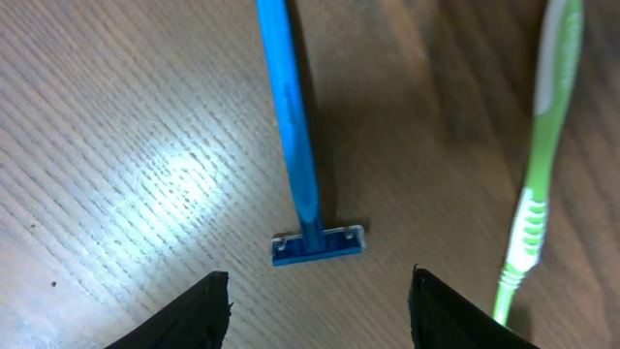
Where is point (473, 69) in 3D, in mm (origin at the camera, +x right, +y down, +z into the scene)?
(67, -44, 130)

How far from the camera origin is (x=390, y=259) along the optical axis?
5.99 inches

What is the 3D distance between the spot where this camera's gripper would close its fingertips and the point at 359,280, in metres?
0.07

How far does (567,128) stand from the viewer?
0.448 feet

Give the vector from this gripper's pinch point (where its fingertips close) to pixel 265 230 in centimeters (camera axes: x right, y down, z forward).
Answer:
(-2.1, -0.8, 5.2)

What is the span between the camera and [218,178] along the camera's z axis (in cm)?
14.0

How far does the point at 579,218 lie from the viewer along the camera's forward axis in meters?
0.15

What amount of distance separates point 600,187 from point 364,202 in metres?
0.11

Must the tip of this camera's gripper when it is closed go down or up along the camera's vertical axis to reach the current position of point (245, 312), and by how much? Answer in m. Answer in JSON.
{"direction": "down", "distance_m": 0.036}

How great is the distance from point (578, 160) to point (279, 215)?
0.452 ft

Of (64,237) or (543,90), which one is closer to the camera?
(543,90)

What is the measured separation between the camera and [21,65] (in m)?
0.13

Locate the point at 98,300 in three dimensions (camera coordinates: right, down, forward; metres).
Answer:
(-0.107, 0.063, 0.156)

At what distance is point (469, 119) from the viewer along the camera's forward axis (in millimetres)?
135

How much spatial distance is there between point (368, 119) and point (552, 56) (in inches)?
2.93

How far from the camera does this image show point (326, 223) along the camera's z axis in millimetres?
147

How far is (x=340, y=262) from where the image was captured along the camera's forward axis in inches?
5.98

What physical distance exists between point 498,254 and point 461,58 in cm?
9.4

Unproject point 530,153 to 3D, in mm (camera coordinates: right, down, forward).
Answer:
(93, -9, 133)

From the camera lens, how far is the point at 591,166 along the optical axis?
141mm

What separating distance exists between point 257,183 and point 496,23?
11.9 cm

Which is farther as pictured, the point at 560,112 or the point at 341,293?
the point at 341,293

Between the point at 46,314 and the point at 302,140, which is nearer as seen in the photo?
the point at 302,140

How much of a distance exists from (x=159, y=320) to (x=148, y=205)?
0.09 m

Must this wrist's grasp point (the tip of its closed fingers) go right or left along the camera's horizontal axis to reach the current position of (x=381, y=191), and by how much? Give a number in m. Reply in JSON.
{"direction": "right", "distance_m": 0.032}
